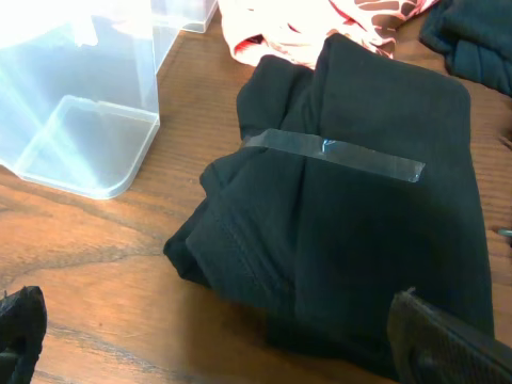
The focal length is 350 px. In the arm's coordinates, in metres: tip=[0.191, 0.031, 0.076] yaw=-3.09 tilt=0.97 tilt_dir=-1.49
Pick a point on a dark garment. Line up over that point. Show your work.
Dark garment: at (495, 36)
Going straight down, the gripper lands at: (224, 353)
Offset right in the image ≈ 0.184 m
Offset up in the image ≈ 0.189 m
Image right, in the arm's axes = (cos(yaw), sin(yaw)) = (cos(-3.09), sin(-3.09)) = (-0.999, -0.052)
Image up, in the arm's axes = (-sin(yaw), cos(yaw)) = (0.052, -0.999)
Move = offset right × image right + offset up × image up = 0.184 × (-0.999, -0.052) + 0.189 × (0.052, -0.999) = (-0.174, -0.198) m
New position = tip + move = (0.191, 0.031) + (-0.174, -0.198) = (0.017, -0.167) m
Distance to move = √((-0.174)² + (-0.198)²) = 0.264 m
Already lined up (within 0.02 m)? 0.264 ≥ 0.02, so no
